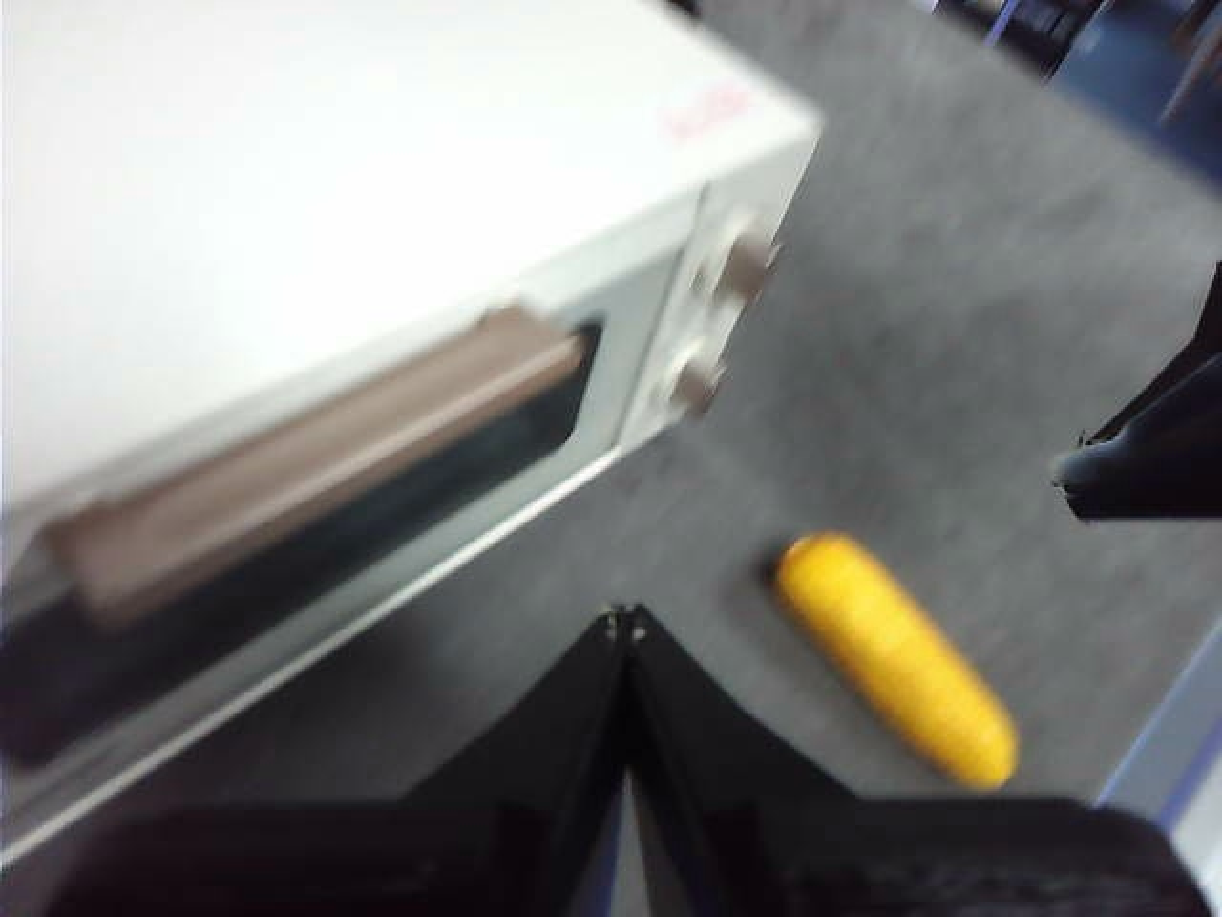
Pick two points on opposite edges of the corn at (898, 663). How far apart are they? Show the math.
True span: about 4.6 cm
Edges: (863, 695), (937, 629)
Span in the image = sqrt((937 - 863)^2 + (695 - 629)^2) = 99 px
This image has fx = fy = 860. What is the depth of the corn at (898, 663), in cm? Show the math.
Distance = focal length * true span / span in the image = 860 * 4.6 / 99 = 40.0 cm
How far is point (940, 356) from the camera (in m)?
0.565
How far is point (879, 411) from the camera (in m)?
0.526
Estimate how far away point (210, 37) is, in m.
0.276
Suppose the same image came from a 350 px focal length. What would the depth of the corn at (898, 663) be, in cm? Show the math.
Distance = focal length * true span / span in the image = 350 * 4.6 / 99 = 16.3 cm
